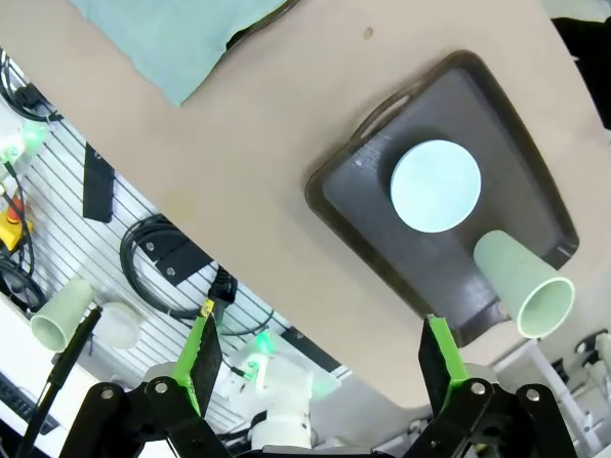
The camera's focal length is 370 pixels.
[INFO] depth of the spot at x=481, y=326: 565 mm
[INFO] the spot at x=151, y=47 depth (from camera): 382 mm
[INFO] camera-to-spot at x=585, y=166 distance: 472 mm
